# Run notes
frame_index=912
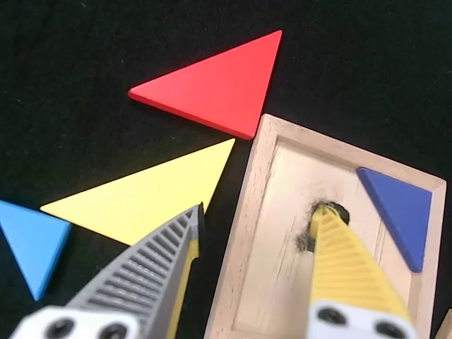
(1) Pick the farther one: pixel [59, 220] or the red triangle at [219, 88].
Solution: The red triangle at [219, 88].
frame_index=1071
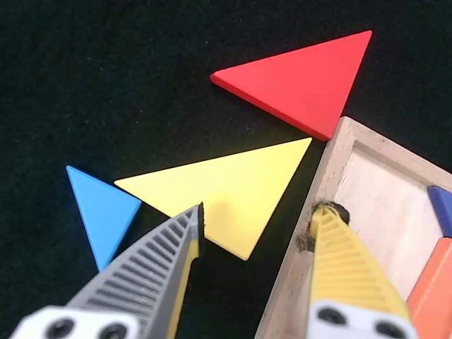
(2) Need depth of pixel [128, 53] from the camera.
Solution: Roughly 15 centimeters.
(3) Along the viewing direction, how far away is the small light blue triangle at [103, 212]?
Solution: Roughly 13 centimeters.
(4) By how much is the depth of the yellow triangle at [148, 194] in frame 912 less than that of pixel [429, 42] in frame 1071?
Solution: 4 centimeters.
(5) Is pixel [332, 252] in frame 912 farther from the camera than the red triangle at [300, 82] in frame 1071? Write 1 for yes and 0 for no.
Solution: 0
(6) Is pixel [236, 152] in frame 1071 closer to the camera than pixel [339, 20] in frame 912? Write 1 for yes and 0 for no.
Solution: 1
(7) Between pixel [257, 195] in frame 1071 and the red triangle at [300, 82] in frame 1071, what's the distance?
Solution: Roughly 6 centimeters.
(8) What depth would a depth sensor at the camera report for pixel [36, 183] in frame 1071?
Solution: Roughly 14 centimeters.
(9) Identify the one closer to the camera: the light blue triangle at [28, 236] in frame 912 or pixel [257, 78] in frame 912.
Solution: The light blue triangle at [28, 236] in frame 912.
